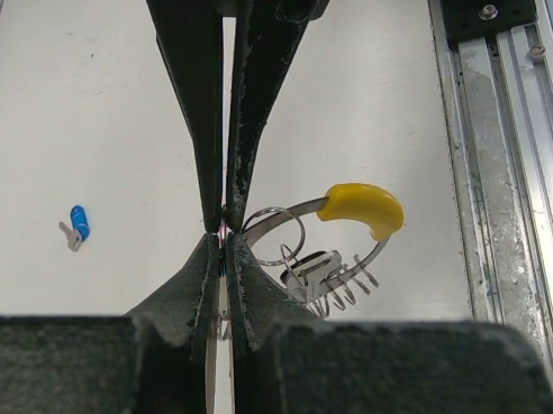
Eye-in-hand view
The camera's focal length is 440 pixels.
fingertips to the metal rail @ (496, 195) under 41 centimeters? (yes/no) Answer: yes
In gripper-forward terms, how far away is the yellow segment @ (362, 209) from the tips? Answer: Estimated 2.6 centimeters.
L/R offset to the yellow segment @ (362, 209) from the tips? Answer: 5.4 centimeters to the right to line up with the yellow segment @ (362, 209).
